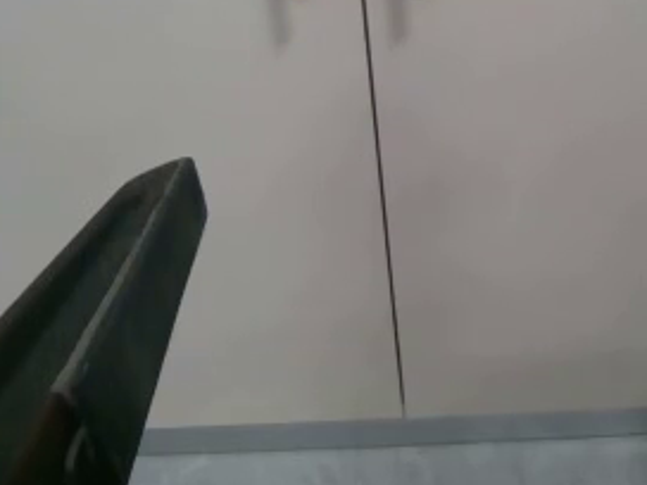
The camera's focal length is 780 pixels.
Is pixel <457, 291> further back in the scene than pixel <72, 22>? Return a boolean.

true

